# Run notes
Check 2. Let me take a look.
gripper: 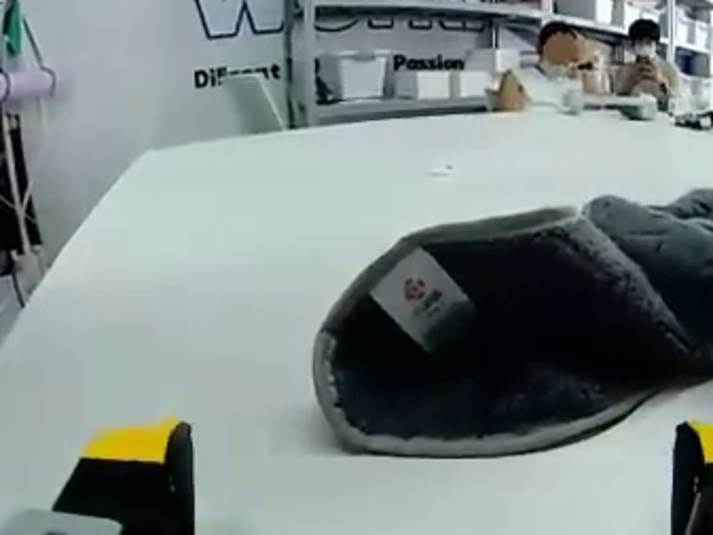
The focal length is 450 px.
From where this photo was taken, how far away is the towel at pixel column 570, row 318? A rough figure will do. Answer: Depth: 172 mm.
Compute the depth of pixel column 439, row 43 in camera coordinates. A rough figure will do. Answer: Roughly 2746 mm from the viewpoint.
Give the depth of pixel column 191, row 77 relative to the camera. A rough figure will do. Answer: 2333 mm.
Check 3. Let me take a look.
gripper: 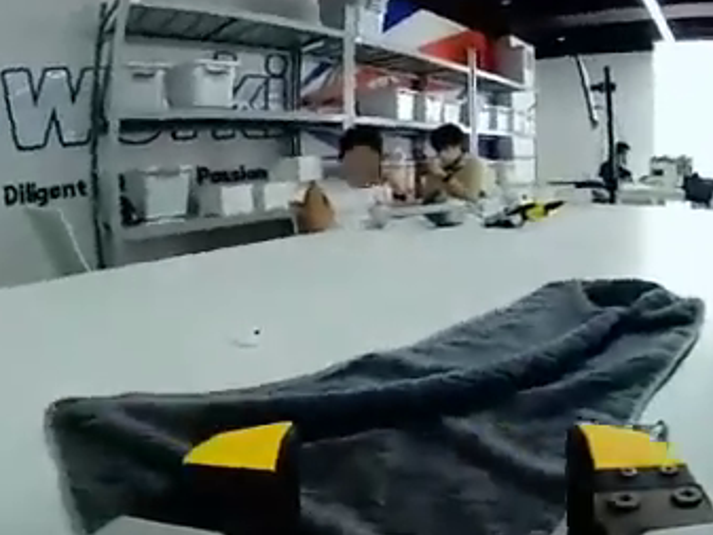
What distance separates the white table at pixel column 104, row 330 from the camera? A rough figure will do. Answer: 555 mm, roughly.
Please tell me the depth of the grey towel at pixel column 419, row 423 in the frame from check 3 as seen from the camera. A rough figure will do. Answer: Somewhere near 310 mm.
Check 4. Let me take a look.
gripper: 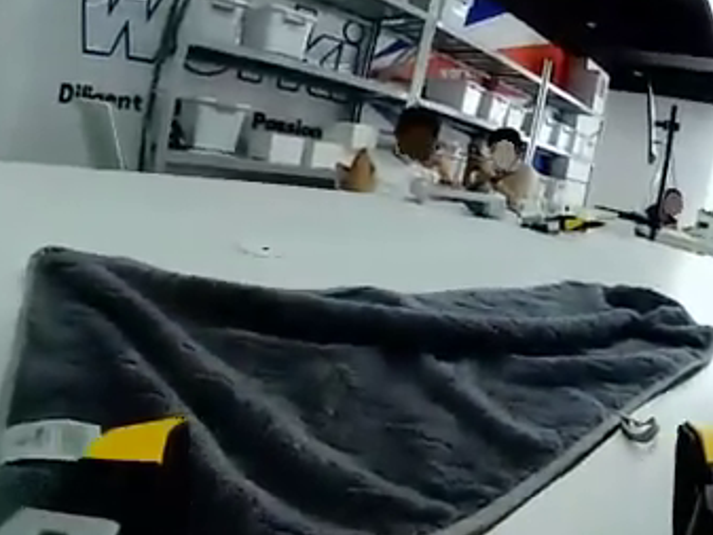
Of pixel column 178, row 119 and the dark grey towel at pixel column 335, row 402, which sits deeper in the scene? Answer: Pixel column 178, row 119 is more distant.
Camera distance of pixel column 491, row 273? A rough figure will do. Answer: 631 mm or so.
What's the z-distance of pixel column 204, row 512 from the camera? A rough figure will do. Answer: 142 mm or so.
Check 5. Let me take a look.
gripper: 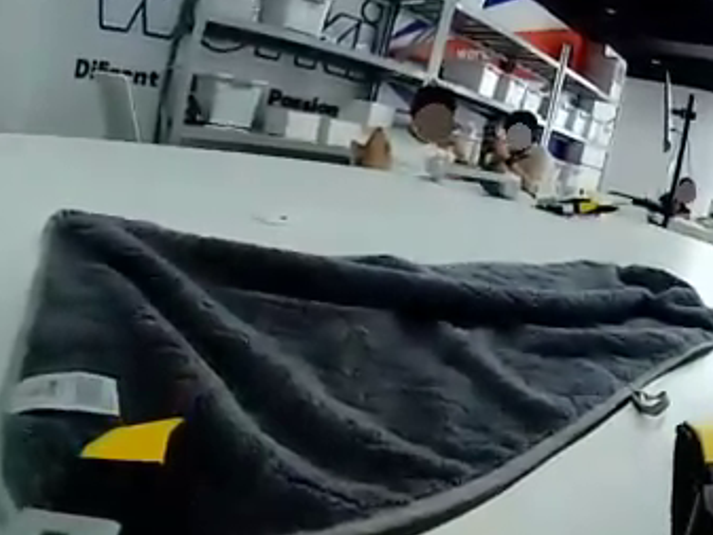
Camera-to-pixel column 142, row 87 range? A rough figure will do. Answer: Somewhere near 2239 mm.
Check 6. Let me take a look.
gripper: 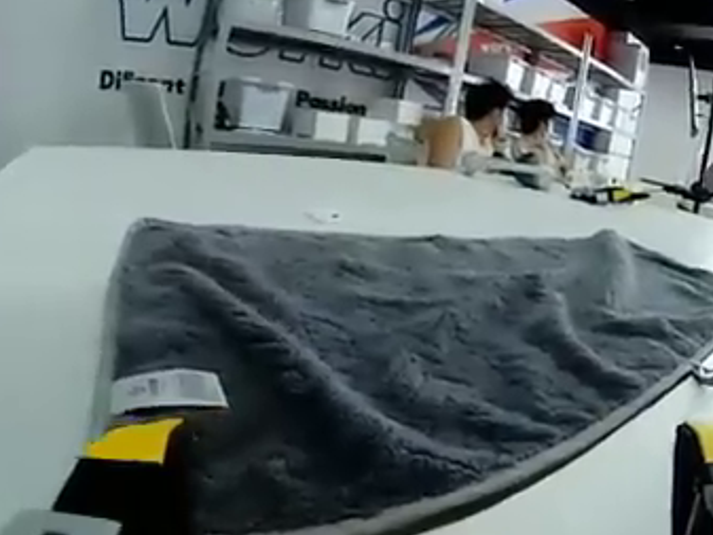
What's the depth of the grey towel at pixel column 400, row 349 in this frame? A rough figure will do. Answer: The camera is 240 mm from the grey towel at pixel column 400, row 349.
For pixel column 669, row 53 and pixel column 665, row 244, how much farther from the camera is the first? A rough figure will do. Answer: About 3611 mm further away.
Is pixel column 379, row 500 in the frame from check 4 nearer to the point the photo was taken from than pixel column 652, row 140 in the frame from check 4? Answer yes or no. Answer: Yes
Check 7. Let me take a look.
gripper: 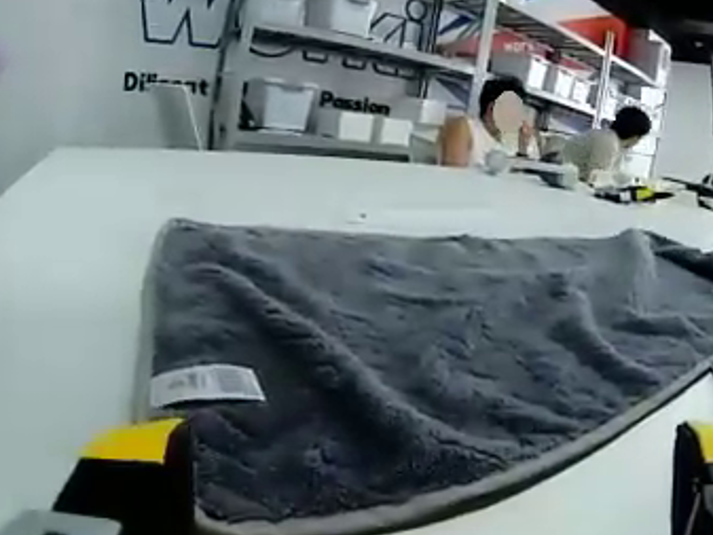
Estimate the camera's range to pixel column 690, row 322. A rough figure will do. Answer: Looks like 297 mm.
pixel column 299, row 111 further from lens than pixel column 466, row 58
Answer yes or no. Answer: No
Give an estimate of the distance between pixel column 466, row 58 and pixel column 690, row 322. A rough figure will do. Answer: About 2922 mm, straight-line.
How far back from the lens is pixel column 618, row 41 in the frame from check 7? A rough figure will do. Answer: The depth is 4088 mm.
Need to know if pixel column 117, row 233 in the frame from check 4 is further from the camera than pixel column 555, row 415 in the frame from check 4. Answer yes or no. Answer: Yes
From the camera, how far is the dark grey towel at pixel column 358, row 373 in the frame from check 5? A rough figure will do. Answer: Somewhere near 236 mm.
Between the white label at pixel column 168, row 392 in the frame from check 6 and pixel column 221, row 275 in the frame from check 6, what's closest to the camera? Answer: The white label at pixel column 168, row 392 in the frame from check 6 is in front.
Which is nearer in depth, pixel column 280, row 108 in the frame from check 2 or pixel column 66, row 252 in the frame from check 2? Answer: Pixel column 66, row 252 in the frame from check 2 is closest.
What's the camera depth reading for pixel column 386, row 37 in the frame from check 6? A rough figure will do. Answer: Its depth is about 2907 mm.
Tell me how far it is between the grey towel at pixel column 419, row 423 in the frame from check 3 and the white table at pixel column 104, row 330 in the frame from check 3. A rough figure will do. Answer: That's roughly 471 mm.
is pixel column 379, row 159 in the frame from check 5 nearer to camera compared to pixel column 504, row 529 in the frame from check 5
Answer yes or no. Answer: No
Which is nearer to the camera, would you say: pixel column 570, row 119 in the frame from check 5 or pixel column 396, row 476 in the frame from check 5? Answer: That would be pixel column 396, row 476 in the frame from check 5.
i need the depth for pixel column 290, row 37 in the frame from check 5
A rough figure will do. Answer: Looks like 1982 mm.
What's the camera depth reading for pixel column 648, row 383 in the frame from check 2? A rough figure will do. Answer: 167 mm.
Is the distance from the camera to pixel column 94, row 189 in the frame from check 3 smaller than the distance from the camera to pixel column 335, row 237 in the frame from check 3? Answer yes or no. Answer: No
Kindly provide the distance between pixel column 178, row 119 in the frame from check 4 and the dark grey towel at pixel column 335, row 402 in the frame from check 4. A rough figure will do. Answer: My estimate is 2477 mm.
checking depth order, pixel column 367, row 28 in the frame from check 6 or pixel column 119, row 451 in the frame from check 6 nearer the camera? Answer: Closer: pixel column 119, row 451 in the frame from check 6
